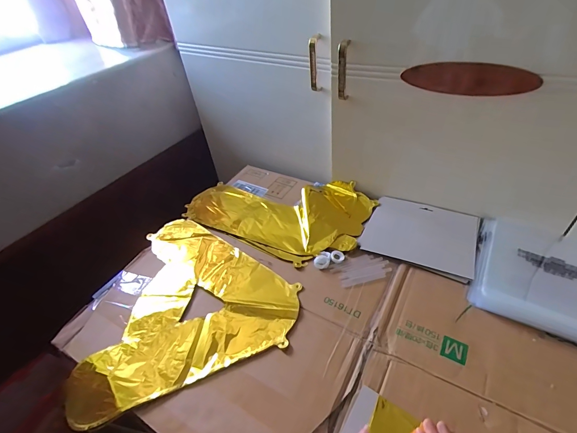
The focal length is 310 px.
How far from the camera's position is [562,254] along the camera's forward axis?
1.810 ft

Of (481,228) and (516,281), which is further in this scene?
(481,228)

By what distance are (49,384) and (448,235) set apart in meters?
1.105

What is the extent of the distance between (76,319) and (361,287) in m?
0.518

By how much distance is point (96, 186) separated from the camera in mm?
1003

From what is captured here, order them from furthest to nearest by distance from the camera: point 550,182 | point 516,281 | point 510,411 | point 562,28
point 562,28, point 550,182, point 516,281, point 510,411

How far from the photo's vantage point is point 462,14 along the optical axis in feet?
3.314

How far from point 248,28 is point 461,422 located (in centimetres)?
132.6

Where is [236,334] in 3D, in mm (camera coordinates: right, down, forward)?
(-83, 189, 500)

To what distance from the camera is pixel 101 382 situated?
0.495m

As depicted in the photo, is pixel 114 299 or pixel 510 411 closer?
pixel 510 411

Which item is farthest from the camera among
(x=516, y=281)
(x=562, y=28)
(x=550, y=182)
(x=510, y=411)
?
(x=562, y=28)

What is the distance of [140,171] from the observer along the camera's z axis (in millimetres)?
1002

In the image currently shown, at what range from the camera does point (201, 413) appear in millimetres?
429

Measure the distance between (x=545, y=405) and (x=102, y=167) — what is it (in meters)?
1.192

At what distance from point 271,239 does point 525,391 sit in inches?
18.06

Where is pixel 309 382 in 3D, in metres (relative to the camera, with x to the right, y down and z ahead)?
(0.029, 0.235, 0.441)

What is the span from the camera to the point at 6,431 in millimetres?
818

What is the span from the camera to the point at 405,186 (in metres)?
0.698

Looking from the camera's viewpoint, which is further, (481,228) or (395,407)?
(481,228)

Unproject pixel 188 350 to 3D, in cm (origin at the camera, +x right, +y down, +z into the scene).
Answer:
(-15.8, 21.1, 49.1)

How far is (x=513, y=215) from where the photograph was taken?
608mm

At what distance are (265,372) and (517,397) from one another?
334mm
